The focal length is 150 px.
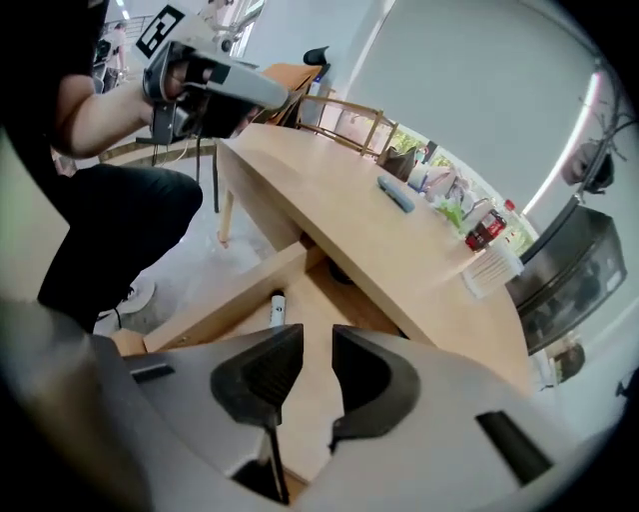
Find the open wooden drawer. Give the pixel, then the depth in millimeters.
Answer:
[229, 301], 111 millimeters

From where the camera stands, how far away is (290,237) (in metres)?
0.20

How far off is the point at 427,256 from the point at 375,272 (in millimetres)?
103

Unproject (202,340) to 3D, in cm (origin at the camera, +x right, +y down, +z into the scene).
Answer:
(-11.4, 8.5, 11.1)

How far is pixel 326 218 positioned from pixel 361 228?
0.124 feet

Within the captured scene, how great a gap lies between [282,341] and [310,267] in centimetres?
14.1

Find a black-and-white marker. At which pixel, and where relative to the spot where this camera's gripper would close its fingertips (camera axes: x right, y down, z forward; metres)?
(278, 307), offset (-0.042, 0.011, 0.059)

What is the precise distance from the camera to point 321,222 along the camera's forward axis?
132 millimetres

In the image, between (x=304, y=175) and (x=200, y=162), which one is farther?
(x=200, y=162)

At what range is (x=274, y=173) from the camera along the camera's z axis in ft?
0.55

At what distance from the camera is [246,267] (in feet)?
1.93

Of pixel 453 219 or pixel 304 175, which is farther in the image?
pixel 453 219

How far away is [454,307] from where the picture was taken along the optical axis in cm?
12.1

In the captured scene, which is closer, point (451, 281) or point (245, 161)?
point (451, 281)

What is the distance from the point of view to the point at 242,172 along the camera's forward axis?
0.21 meters

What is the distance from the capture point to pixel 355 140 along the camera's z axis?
1073 millimetres

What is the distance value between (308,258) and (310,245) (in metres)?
0.02

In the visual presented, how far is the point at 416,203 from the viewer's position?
325 mm

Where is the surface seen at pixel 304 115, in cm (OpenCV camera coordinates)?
(-15.0, -126.9, 110.3)
